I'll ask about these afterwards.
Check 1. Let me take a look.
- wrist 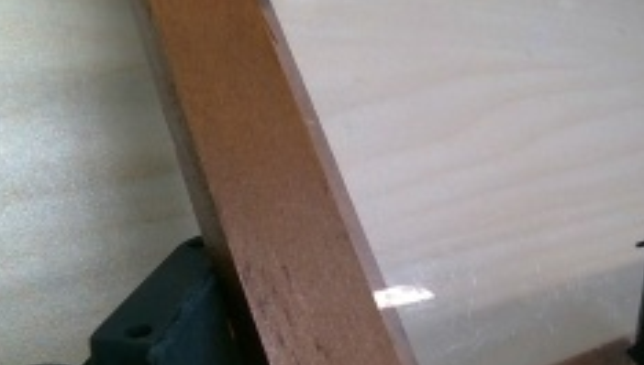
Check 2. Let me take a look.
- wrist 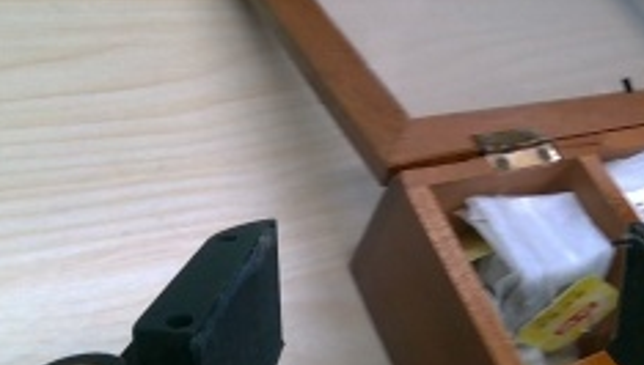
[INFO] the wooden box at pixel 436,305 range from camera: 14.7 centimeters
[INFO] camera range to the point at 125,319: 16.9 centimeters
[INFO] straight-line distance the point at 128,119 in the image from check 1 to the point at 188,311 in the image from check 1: 6.3 centimeters
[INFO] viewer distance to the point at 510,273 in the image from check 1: 14.8 centimeters
